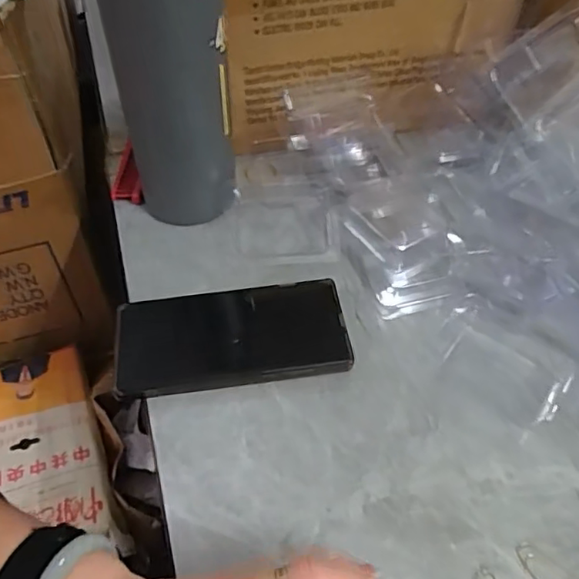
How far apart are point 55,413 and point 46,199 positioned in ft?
0.848

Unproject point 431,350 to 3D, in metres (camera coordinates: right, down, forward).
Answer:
(0.103, 0.044, 0.415)

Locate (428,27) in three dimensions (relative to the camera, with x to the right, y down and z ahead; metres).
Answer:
(0.121, -0.230, 0.492)

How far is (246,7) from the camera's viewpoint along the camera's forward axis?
1.446 ft

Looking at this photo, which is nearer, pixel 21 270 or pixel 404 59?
pixel 404 59

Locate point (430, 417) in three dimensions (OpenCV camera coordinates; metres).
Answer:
(0.093, 0.085, 0.381)

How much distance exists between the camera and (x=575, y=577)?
0.324 metres

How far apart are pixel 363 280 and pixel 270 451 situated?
15.6 centimetres

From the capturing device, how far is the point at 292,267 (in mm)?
450

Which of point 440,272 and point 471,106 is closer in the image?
point 440,272

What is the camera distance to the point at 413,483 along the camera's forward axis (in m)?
0.352

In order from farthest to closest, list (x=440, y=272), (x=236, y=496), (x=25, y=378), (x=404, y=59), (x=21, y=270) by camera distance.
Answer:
(x=25, y=378) > (x=21, y=270) > (x=404, y=59) > (x=440, y=272) > (x=236, y=496)

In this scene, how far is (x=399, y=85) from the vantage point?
1.755 feet

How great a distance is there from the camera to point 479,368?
40.6 cm

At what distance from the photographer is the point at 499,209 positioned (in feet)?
1.599

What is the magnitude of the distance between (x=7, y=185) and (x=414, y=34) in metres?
0.405

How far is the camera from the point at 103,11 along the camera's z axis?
379 millimetres

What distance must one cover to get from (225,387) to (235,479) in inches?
2.44

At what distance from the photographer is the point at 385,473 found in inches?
14.00

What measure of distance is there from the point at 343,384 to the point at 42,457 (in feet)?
1.380

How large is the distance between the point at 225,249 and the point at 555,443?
0.278m

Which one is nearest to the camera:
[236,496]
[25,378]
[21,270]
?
[236,496]
